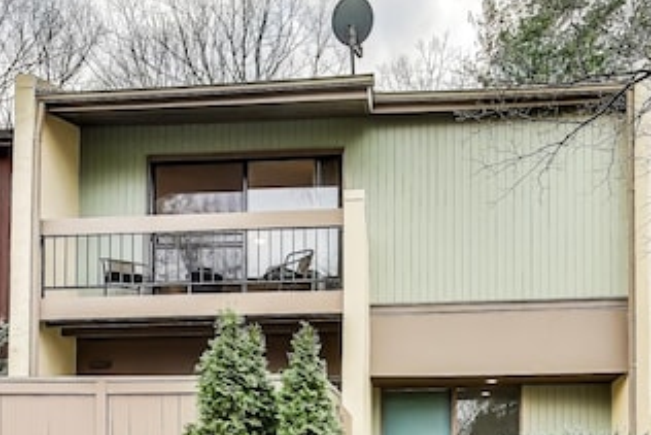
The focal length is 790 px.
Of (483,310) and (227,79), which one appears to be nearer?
(483,310)

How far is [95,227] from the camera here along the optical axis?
9.74 meters

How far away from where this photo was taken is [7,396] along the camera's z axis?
21.2 feet

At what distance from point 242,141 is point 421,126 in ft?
7.76

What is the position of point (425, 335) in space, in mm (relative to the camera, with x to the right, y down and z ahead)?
(1266, 1491, 9895)

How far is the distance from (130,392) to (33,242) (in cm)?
405

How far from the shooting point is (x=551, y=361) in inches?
379

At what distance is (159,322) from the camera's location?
9.71 m

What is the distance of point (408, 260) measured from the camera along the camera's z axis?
10116mm

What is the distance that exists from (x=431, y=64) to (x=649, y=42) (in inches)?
507

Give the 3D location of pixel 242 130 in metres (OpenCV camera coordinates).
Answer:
(-1.10, -1.13, 10.61)

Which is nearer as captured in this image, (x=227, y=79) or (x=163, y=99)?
(x=163, y=99)

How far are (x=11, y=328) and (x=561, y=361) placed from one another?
22.0 ft

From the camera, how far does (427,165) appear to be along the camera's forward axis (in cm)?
1026

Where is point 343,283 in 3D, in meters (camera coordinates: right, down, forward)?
(0.21, 0.79, 9.35)

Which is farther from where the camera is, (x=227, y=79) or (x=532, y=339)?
(x=227, y=79)

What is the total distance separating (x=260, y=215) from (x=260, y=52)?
500 inches

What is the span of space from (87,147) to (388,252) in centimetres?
428

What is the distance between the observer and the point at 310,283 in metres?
9.93

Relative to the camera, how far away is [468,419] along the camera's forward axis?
10.0 meters

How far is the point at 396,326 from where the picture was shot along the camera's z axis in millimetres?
9950
